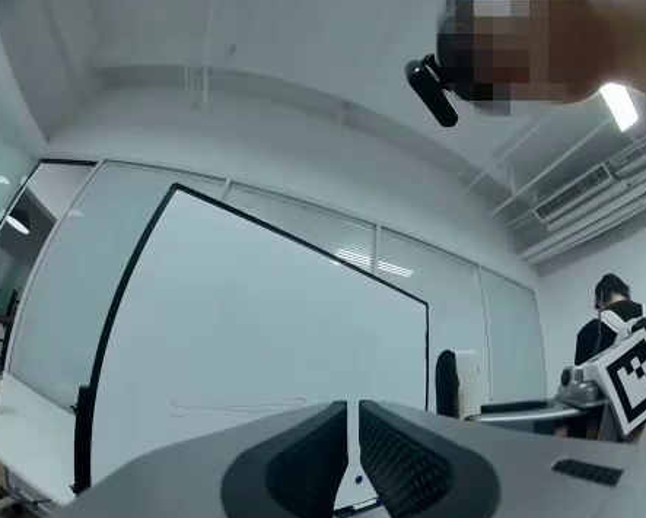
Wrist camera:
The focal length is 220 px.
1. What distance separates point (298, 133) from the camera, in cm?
Approximately 183.8 centimeters.
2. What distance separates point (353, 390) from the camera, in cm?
Approximately 63.7 centimeters.
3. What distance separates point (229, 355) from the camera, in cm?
Approximately 50.4 centimeters.
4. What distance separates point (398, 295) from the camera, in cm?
Approximately 92.8 centimeters.
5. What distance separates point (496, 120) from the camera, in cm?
Approximately 152.6 centimeters.
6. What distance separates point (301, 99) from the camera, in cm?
Approximately 197.7 centimeters.
